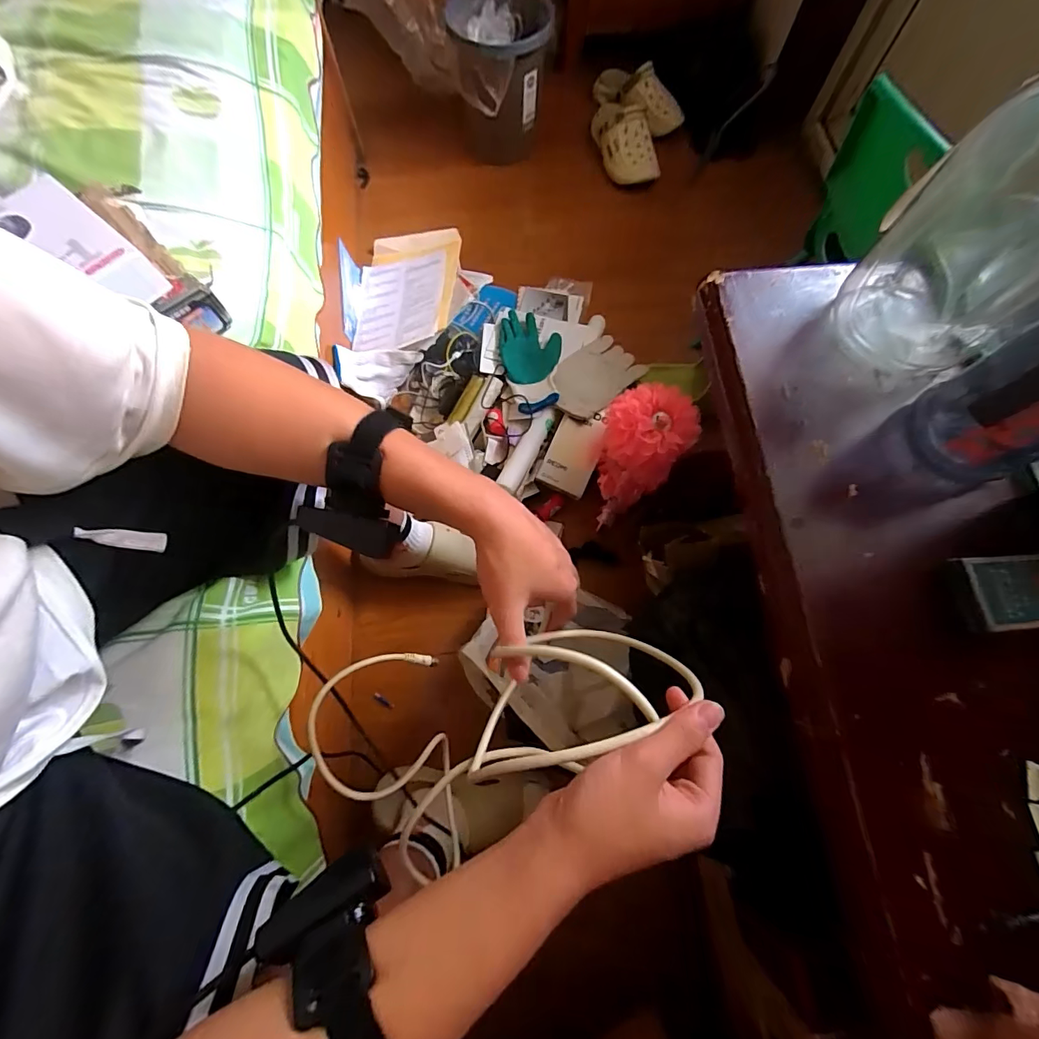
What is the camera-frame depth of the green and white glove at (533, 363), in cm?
91.4
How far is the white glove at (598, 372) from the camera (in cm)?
91.5
